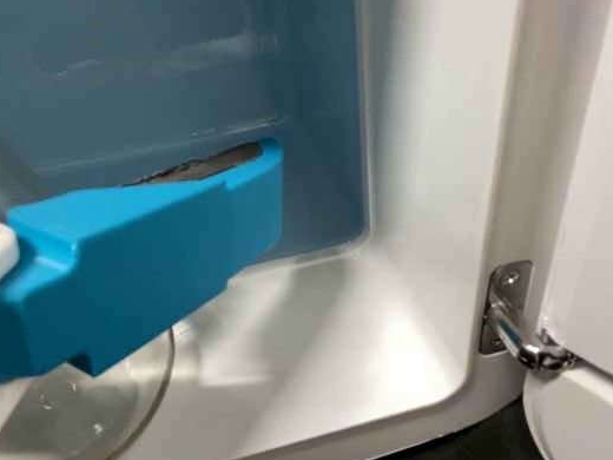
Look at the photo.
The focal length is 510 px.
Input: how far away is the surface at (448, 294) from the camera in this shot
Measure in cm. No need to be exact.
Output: I'd say 16 cm.
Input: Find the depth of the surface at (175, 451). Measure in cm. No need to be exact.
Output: Close to 16 cm.
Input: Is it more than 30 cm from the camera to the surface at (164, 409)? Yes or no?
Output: No.
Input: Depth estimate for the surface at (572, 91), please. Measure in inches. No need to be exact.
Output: About 4 in from the camera.
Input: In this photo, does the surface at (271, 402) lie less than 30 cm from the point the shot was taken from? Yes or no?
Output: Yes.
